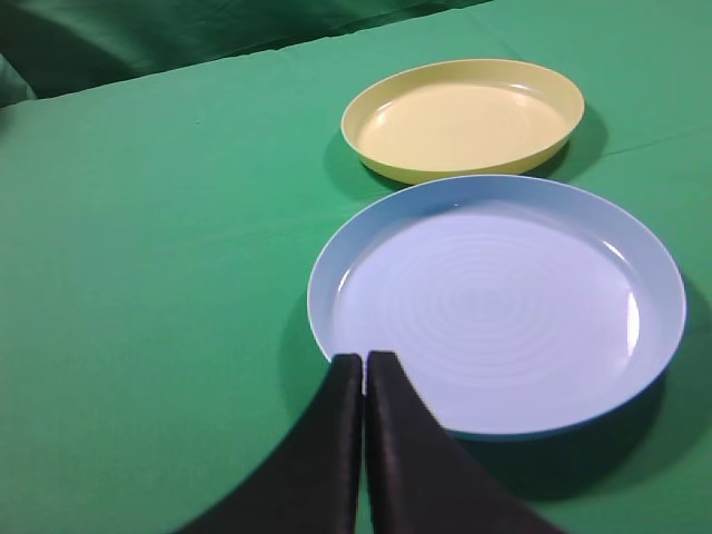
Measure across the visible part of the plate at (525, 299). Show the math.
Physical size ≈ 19.1 cm
Opposite edges: (358, 214), (647, 385)
Apparent size = √((647 - 358)² + (385 - 214)²) = 336 px
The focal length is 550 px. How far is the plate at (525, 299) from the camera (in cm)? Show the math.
Depth = focal length × physical size / apparent size = 550 × 19.1 / 336 = 31.3 cm
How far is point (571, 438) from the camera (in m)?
0.254
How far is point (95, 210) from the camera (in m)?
0.463
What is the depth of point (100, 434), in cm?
29.1
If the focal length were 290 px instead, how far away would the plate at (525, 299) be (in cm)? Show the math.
Depth = focal length × physical size / apparent size = 290 × 19.1 / 336 = 16.5 cm
